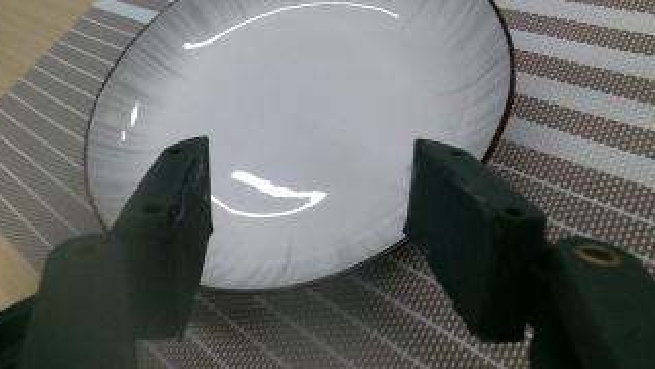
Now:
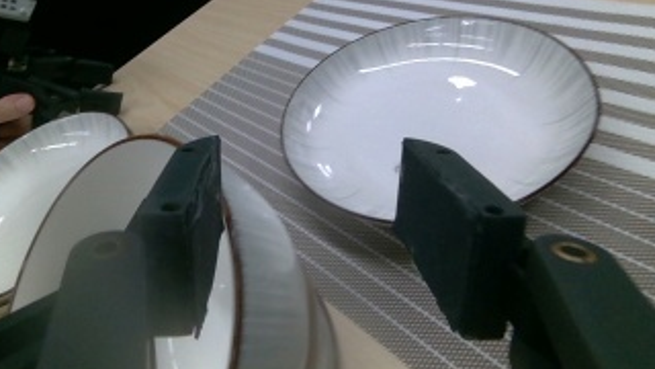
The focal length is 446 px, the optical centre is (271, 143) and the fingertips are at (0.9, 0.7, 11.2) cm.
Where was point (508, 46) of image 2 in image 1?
out of view
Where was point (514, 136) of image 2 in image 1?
[406, 111]
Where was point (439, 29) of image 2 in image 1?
out of view
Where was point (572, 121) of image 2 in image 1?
[479, 86]
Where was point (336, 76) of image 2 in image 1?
[175, 40]
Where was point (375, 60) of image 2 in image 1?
[230, 12]
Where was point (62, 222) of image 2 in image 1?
out of view
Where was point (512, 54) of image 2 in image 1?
out of view
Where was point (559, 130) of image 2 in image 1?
[464, 99]
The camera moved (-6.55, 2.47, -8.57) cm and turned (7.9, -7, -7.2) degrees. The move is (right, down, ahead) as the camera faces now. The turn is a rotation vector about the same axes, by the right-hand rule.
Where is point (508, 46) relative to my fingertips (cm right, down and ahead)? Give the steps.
Same point in image 1: out of view, so can't triangulate
Depth ~ 29.4 cm
Right of the camera ~ 15.8 cm
Down from the camera ~ -6.5 cm
From the fingertips = (right, down, depth) - fingertips = (15.8, -6.5, 29.4) - (0.9, 0.7, 11.2) = (14.9, -7.2, 18.2) cm
Between the fingers? no
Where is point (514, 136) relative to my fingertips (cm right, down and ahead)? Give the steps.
Same point in image 1: (406, 111)
Lens distortion: small
Without the rotation = (406, 111) rotated by (-7.9, 7, 7.2) degrees = (468, 194)
Disparity in y = 194 - 136 = 58 px
Pixels from centre = 194 - 143 = 51 px
Depth = (focal length * move down - pixels from centre * move ahead) / disparity = (446 * 2.47 - 51 * (-8.57)) / 58 = (1101.62 - (-437.07)) / 58 = 1538.69 / 58 = 26.5 cm
Right of the camera = (x - centre x) * depth / focal length = (514 - 271) * 26.5 / 446 = 14.4 cm
Down from the camera = (y - centre y) * depth / focal length = (136 - 143) * 26.5 / 446 = -0.4 cm
From the fingertips = (right, down, depth) - fingertips = (14.4, -0.4, 26.5) - (0.9, 0.7, 11.2) = (13.5, -1.1, 15.3) cm
Between the fingers? no
